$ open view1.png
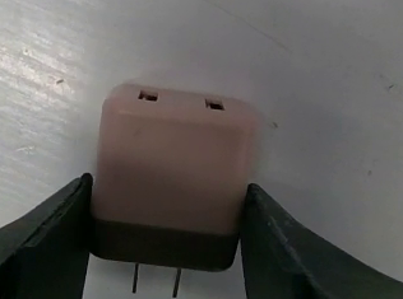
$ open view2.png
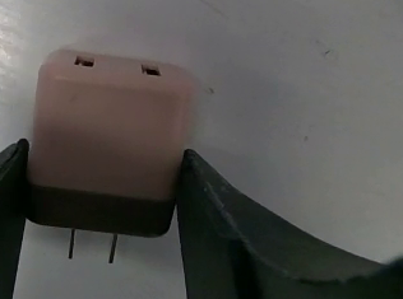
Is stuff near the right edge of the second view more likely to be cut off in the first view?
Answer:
yes
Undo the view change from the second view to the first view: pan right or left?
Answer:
right
